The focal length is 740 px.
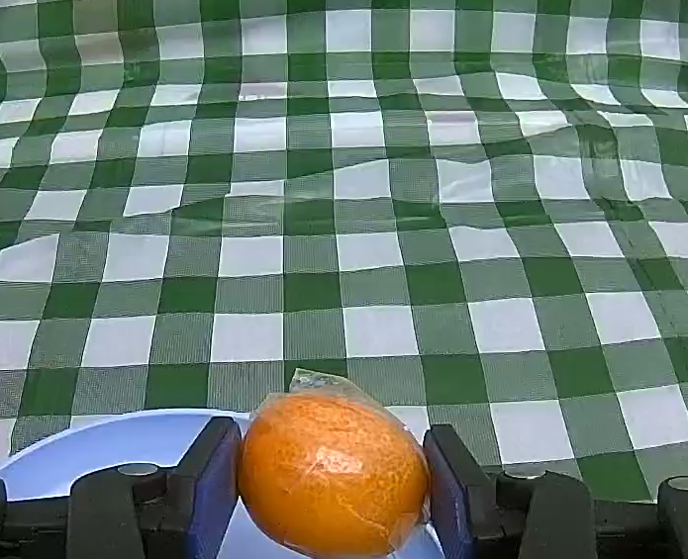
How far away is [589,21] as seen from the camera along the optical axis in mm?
528

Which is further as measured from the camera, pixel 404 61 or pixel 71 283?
pixel 404 61

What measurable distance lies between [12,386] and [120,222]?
0.12 meters

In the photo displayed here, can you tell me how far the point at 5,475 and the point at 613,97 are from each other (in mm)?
475

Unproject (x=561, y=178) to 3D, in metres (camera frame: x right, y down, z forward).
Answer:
(0.135, -0.062, 0.442)

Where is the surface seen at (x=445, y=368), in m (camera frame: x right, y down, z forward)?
(0.047, 0.041, 0.336)

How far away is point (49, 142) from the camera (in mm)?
471

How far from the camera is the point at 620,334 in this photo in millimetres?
350

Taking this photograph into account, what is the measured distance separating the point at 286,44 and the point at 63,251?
24.1 centimetres

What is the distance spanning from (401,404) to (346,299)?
68mm

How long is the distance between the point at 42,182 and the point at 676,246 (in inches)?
15.39

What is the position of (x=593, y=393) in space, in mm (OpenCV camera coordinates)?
(115, 53, 326)

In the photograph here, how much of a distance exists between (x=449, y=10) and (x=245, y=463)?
46.6cm

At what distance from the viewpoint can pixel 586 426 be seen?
314 mm

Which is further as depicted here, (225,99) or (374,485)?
(225,99)

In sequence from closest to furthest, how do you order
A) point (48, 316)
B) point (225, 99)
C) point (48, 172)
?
point (48, 316) → point (48, 172) → point (225, 99)

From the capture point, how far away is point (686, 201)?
0.43 metres

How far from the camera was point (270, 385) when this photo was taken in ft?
1.07

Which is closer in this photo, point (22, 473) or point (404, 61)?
point (22, 473)

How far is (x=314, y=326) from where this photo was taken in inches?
13.89

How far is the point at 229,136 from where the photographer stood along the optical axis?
47.1 centimetres

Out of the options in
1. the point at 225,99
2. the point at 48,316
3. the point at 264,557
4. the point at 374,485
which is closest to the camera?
the point at 374,485

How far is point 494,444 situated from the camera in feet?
1.01
